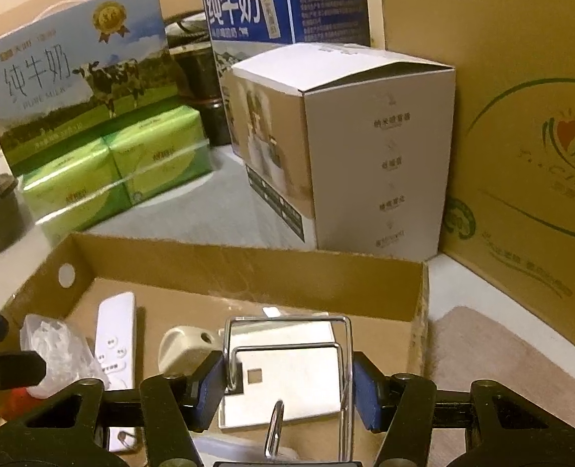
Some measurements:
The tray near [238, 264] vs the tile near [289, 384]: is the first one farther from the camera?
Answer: yes
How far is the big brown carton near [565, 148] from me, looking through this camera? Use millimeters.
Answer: 191 millimeters
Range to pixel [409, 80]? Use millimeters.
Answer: 224 millimeters
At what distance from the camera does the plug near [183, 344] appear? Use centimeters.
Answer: 22.6 centimeters
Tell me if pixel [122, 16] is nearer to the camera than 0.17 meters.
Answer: no
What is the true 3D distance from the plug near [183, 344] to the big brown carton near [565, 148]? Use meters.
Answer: 0.280 meters
